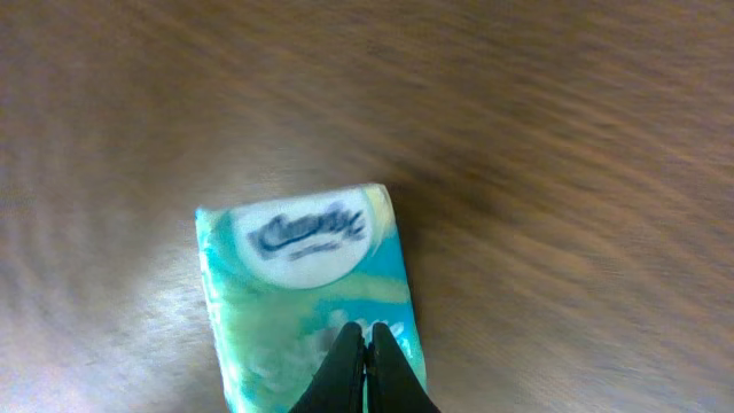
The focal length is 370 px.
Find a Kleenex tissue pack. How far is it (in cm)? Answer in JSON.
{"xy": [302, 256], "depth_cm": 9.9}
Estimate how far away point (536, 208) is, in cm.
11.1
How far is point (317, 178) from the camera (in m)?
0.138
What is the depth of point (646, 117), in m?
0.099
